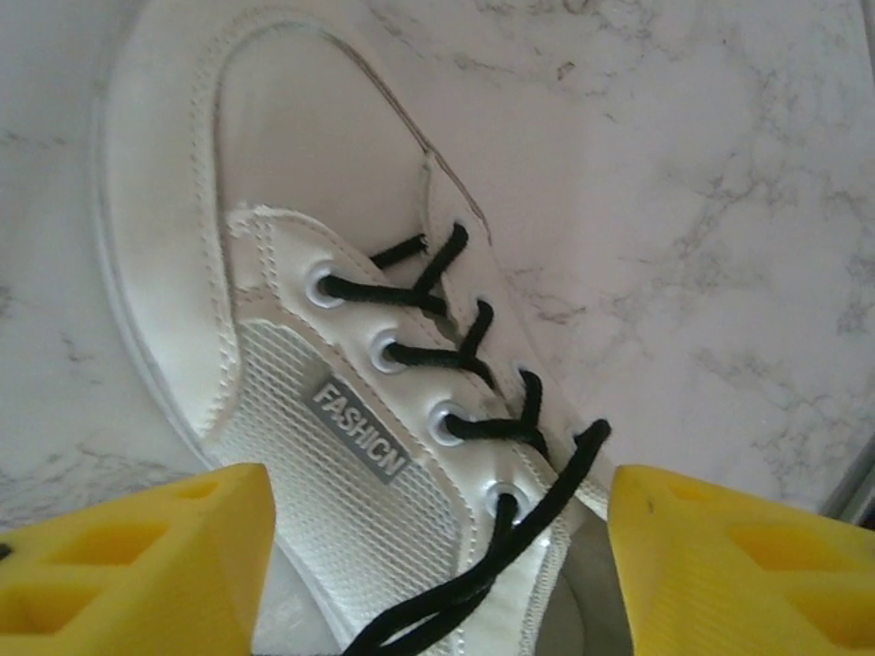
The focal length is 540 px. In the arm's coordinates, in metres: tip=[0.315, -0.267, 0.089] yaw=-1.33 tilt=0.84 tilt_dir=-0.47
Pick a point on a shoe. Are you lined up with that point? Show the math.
Shoe: at (260, 205)
Going straight down, the gripper lands at: (381, 473)
Gap right in the image ≈ -0.026 m
Gap up in the image ≈ 0.054 m
Image right, in the arm's axes = (cos(yaw), sin(yaw)) = (cos(-1.33), sin(-1.33)) = (0.238, -0.971)
Image up, in the arm's axes = (-sin(yaw), cos(yaw)) = (0.971, 0.238)
Move = gap right · image right + gap up · image up = -0.026 · (0.238, -0.971) + 0.054 · (0.971, 0.238) = (0.046, 0.038) m
New position = tip + move = (0.315, -0.267) + (0.046, 0.038) = (0.361, -0.229) m
Length of the move = √(0.046² + 0.038²) = 0.060 m
Lined up (within 0.02 m)? 0.060 ≥ 0.02, so no
